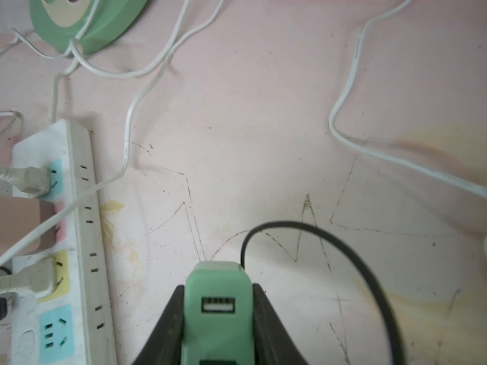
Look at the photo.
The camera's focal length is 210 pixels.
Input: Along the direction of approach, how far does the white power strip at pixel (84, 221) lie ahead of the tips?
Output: 3.5 in
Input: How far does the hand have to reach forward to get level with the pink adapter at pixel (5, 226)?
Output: 2.3 in
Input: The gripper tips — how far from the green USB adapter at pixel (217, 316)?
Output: 0.8 in
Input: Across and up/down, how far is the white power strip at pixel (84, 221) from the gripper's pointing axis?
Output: 4.8 in left and 1.1 in down
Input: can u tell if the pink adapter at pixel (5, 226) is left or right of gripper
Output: left
